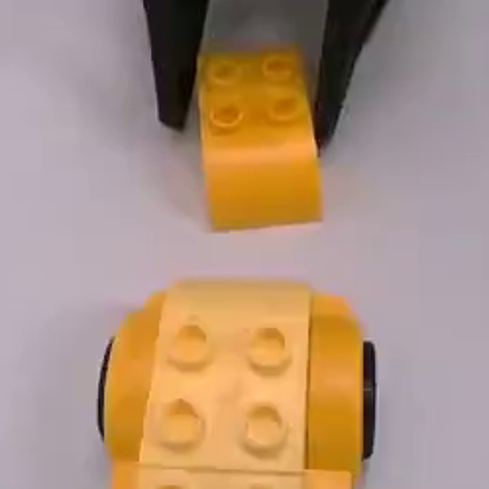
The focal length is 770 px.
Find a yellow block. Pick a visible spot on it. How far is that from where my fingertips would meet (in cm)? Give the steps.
Where the fingertips would meet: at (282, 456), depth ~ 9.5 cm
Yellow block: at (258, 150), depth ~ 21.3 cm
Forward = object depth - fingertip depth = 21.3 - 9.5 = 11.8 cm
Right of the fingertips ~ -0.6 cm
Down from the fingertips ~ -4.2 cm
Total distance = sqrt(forward**2 + right**2 + down**2) = sqrt(11.8**2 + (-0.6)**2 + (-4.2)**2) = 12.5 cm
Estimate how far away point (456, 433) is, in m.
0.186
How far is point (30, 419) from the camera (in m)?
0.191
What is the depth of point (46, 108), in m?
0.250
